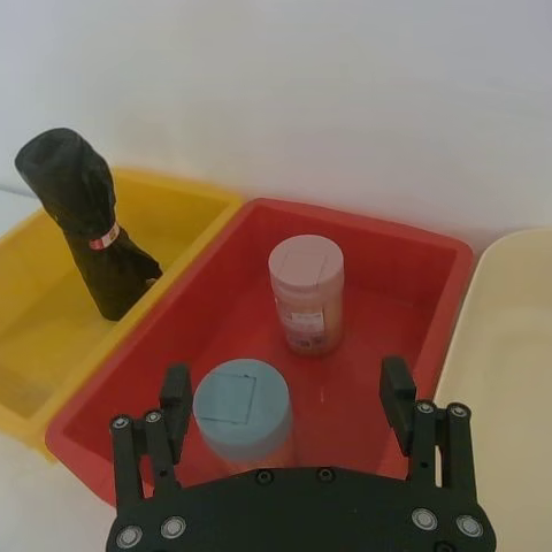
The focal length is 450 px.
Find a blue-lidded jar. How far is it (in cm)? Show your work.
Pixel: (239, 408)
Opposite edges: (242, 359), (242, 461)
Size in the image = 461 - 359 = 102 px
Real size ~ 5.1 cm
Depth = focal length * real size / size in the image = 450 * 5.1 / 102 = 22.5 cm
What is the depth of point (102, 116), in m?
0.440
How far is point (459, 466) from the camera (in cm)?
13.0
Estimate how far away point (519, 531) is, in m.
0.249
